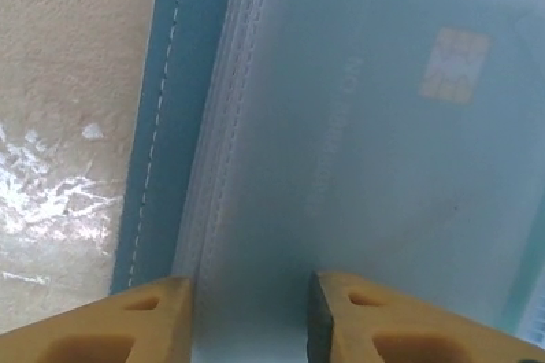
Dragging the card holder at (160, 54) to the right in the image: toward the centre or away from the centre?
Answer:
toward the centre
Is there more horizontal room between the pale credit card at (419, 123) and the left edge of the photo than between it and the right edge?
Answer:
yes
If the photo were mistakenly rotated 180 degrees and then flipped left-to-right, which side of centre would the card holder at (160, 54) be on, right or left?
Answer:
left
